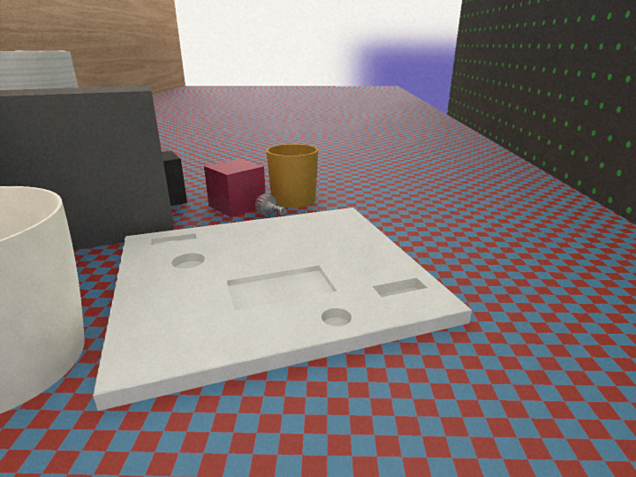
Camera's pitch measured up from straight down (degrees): 65
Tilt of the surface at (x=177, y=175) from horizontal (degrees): 90
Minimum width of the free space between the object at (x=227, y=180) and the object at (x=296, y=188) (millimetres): 7
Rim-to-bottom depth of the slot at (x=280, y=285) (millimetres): 4
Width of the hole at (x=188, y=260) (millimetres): 22
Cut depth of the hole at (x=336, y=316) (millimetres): 6
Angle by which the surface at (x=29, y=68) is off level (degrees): 90
